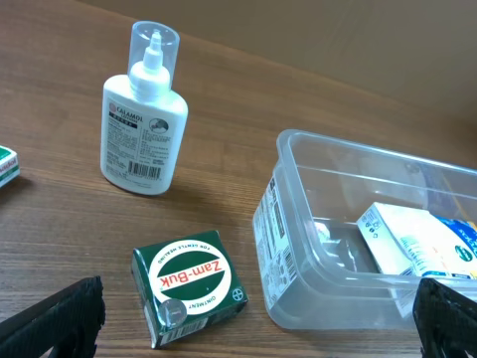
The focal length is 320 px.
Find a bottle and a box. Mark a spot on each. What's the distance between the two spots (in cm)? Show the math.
Bottle: pixel (144, 110), depth ≈ 22.5 cm
Box: pixel (193, 294), depth ≈ 21.0 cm
Offset in the image plane ≈ 12.9 cm
Depth offset = 22.5 - 21.0 = 1.5 cm
Total distance = sqrt(offset in the image plane^2 + depth offset^2) = sqrt(12.9^2 + 1.5^2) = 13.0 cm
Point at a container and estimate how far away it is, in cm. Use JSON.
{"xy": [327, 289], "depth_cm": 19.2}
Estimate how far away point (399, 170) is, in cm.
30.9
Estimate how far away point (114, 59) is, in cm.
42.0
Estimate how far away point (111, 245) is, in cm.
24.2
